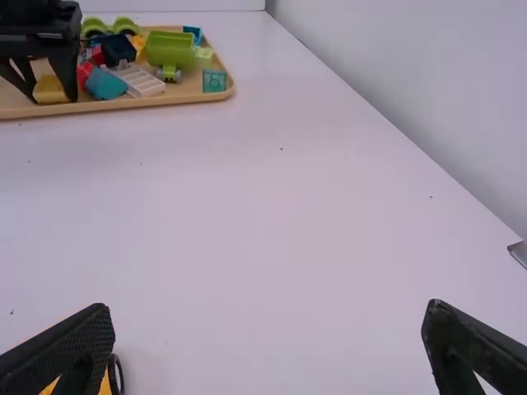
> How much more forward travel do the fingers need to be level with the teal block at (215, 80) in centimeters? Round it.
Approximately 41 cm.
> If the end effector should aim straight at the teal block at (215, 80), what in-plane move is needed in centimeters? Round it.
Roughly 7 cm to the left and 3 cm up.
